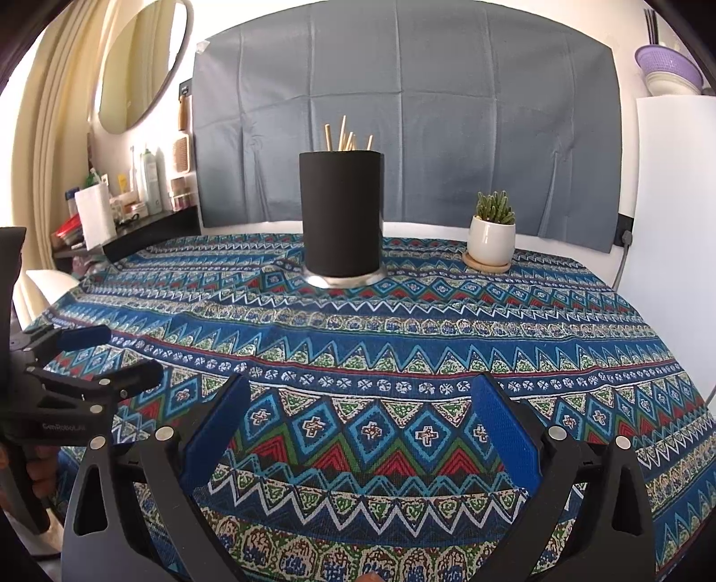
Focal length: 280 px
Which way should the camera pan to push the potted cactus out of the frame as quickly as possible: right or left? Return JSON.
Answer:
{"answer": "left"}
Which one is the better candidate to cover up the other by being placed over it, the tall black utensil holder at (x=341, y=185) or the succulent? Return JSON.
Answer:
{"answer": "the tall black utensil holder"}
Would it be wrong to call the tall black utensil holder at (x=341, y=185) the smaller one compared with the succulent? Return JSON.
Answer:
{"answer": "yes"}
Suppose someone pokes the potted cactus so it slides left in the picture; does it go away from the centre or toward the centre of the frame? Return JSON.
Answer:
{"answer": "toward the centre"}
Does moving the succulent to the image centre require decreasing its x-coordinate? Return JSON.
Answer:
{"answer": "yes"}
